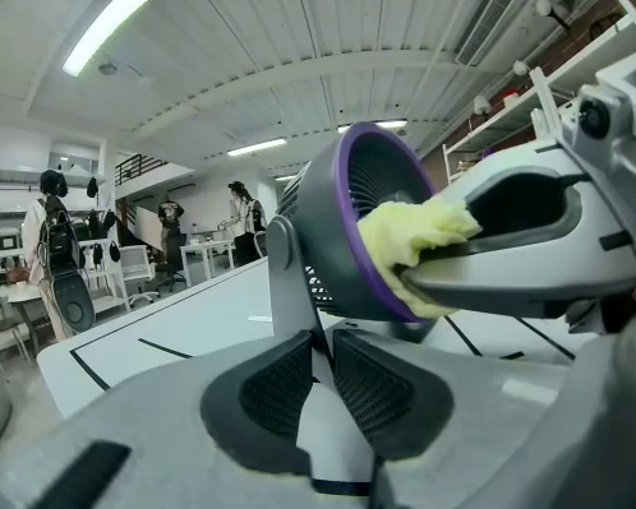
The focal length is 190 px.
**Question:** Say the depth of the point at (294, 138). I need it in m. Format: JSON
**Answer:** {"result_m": 3.86}

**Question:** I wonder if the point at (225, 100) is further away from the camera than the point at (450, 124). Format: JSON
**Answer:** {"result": false}

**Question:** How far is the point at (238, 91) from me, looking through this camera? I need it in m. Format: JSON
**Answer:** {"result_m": 1.89}

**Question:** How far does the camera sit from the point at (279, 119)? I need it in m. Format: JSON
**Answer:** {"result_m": 3.01}

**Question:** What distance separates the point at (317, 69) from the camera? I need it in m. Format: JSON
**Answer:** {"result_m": 1.71}

